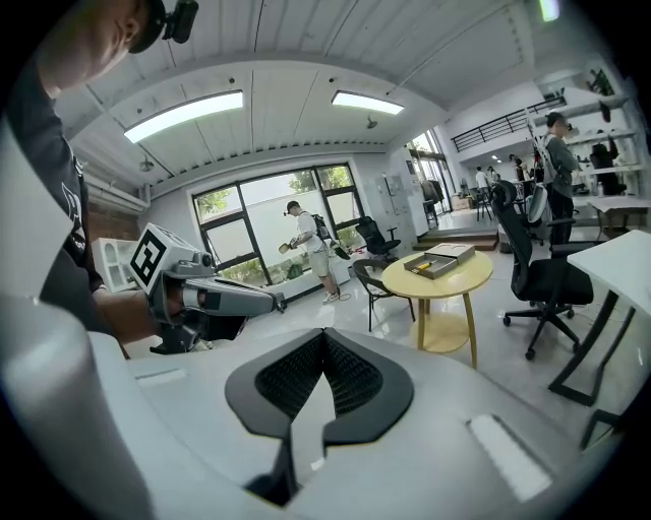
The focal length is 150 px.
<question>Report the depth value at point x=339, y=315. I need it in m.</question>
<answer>1.908 m</answer>
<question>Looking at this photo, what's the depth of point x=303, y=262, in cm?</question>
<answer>318.7 cm</answer>
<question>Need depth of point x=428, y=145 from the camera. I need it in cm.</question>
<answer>492.2 cm</answer>
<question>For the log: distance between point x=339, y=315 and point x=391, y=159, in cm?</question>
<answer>421.8 cm</answer>
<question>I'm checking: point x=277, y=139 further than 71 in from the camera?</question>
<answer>yep</answer>
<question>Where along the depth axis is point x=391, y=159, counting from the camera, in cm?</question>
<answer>371.6 cm</answer>
